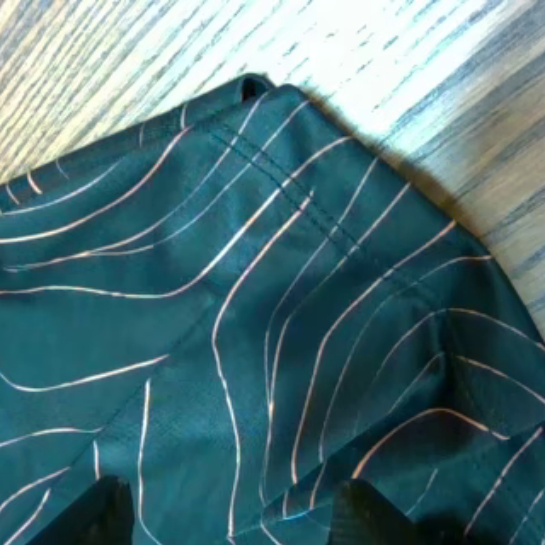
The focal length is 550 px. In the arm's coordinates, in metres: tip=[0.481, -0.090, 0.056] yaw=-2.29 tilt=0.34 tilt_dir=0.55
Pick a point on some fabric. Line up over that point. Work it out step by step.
Fabric: at (206, 321)
Where the gripper would land: (297, 373)
Gap right in the image ≈ -0.025 m
Gap up in the image ≈ 0.011 m
Image right, in the arm's axes = (cos(yaw), sin(yaw)) = (cos(-2.29), sin(-2.29)) = (-0.659, -0.752)
Image up, in the arm's axes = (-sin(yaw), cos(yaw)) = (0.752, -0.659)
Move = gap right × image right + gap up × image up = -0.025 × (-0.659, -0.752) + 0.011 × (0.752, -0.659) = (0.025, 0.012) m
Goal = tip + move = (0.481, -0.090) + (0.025, 0.012) = (0.506, -0.078) m
Length of the move = √(0.025² + 0.012²) = 0.028 m
Already lined up (within 0.02 m)? 0.028 ≥ 0.02, so no
